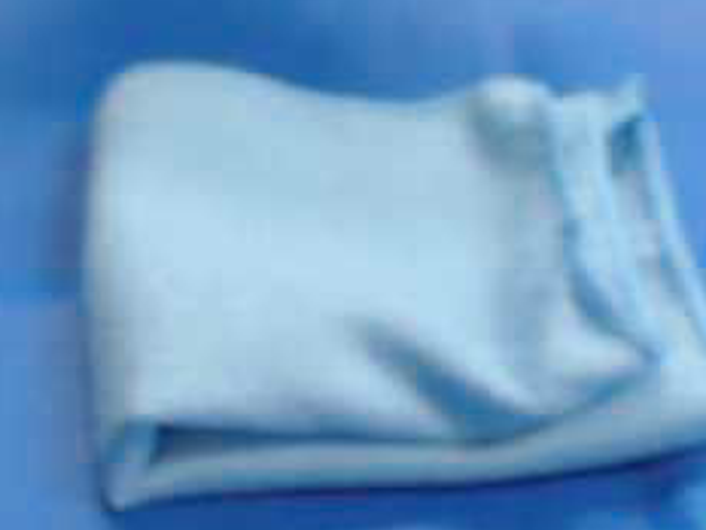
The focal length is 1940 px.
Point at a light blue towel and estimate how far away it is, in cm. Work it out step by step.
Location: (397, 284)
Edges: (83, 290), (690, 245)
Span in the image = √((690 - 83)² + (290 - 245)²) = 609 px
True span ≈ 15.2 cm
Depth = focal length · true span / span in the image = 1940 · 15.2 / 609 = 48.4 cm
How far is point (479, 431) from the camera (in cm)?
43.5
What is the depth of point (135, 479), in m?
0.432
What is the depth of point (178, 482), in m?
0.433
